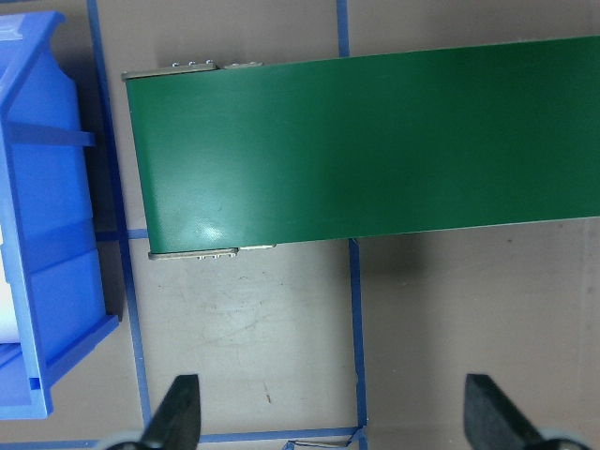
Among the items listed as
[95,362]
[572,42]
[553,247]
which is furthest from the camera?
[95,362]

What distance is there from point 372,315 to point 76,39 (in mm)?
408

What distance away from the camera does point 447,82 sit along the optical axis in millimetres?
359

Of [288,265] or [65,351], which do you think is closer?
[65,351]

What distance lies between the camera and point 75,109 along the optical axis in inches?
16.65

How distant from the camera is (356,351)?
470mm

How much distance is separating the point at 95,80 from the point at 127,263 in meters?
0.19

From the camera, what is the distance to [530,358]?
18.43 inches

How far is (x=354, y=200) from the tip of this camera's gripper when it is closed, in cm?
23.1

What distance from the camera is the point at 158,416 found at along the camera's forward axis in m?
0.12

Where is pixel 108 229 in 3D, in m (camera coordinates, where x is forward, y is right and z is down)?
(0.453, -0.202, 0.003)

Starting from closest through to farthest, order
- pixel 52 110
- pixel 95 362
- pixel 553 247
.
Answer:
pixel 52 110 < pixel 553 247 < pixel 95 362

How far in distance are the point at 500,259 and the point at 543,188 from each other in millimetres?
104

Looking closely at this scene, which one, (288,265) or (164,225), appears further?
(288,265)

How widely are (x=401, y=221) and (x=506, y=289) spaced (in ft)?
0.55

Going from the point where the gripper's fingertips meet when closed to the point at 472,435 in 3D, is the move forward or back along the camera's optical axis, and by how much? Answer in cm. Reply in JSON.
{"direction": "back", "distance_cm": 2.1}

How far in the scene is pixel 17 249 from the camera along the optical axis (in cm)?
31.7

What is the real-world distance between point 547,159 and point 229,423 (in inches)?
16.44

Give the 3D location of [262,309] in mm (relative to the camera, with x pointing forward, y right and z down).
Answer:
(465, -42, 89)

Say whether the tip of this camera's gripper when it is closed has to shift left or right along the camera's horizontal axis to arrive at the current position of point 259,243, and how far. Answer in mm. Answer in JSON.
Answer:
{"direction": "left", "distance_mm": 50}

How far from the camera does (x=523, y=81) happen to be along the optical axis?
14.11 inches

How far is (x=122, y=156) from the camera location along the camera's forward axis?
44.1 cm

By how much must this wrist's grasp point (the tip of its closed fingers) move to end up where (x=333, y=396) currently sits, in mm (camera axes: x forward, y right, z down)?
(319, 22, 129)

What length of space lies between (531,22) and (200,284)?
0.42 meters

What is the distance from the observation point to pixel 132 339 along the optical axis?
473mm

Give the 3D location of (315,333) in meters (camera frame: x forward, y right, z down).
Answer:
(0.468, 0.014, 0.115)
